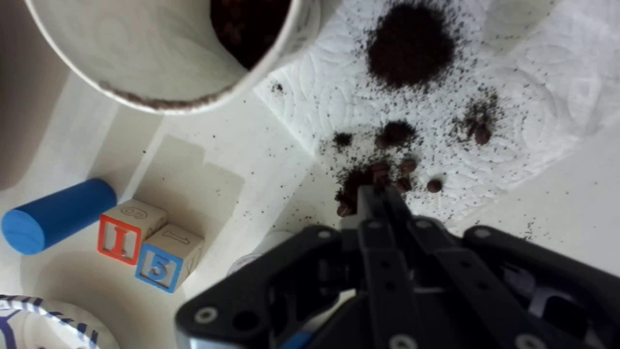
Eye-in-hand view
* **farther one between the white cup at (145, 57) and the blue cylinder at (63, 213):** the blue cylinder
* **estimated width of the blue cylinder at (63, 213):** 2.8 centimeters
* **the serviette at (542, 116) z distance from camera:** 19.5 centimeters
